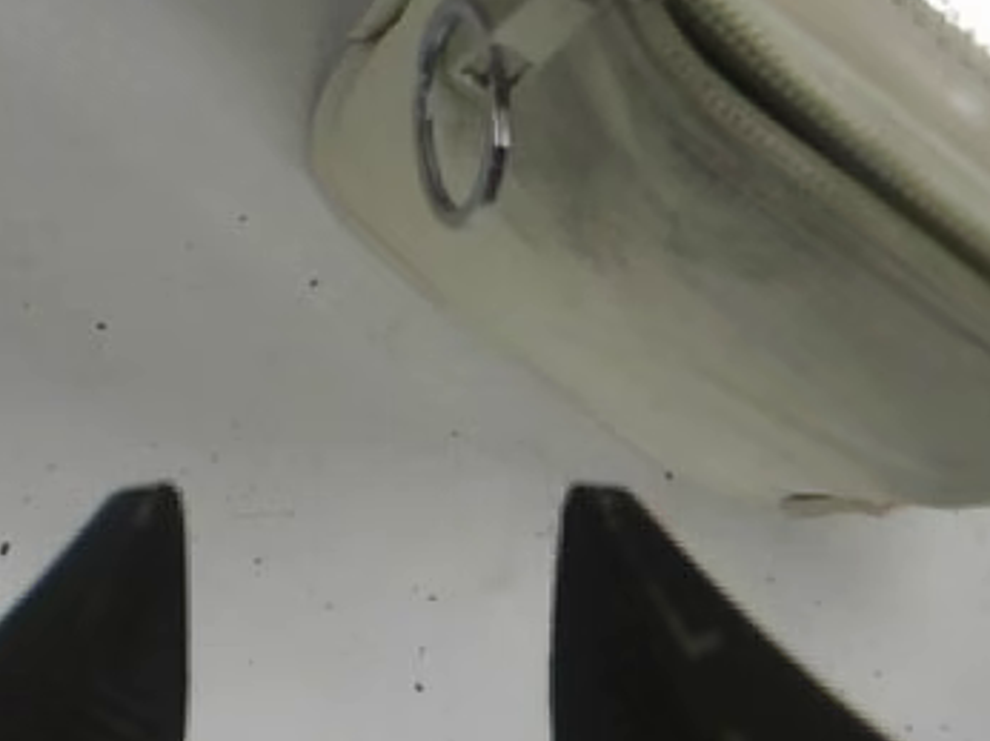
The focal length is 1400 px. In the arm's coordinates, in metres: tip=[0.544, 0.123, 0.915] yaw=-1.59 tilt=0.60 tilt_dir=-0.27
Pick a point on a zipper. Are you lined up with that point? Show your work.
Zipper: at (773, 72)
Going straight down, the gripper lands at: (222, 566)
Offset right in the image: about 0.045 m
Offset up in the image: about 0.055 m
Image right, in the arm's axes = (cos(yaw), sin(yaw)) = (cos(-1.59), sin(-1.59)) = (-0.019, -1.000)
Image up, in the arm's axes = (-sin(yaw), cos(yaw)) = (1.000, -0.019)
Move = offset right * image right + offset up * image up = 0.045 * (-0.019, -1.000) + 0.055 * (1.000, -0.019) = (0.054, -0.046) m
New position = tip + move = (0.544, 0.123) + (0.054, -0.046) = (0.598, 0.077) m
Distance to move = sqrt(0.054^2 + (-0.046)^2) = 0.071 m
Lined up (within 0.02 m)? 0.071 >= 0.02, so no
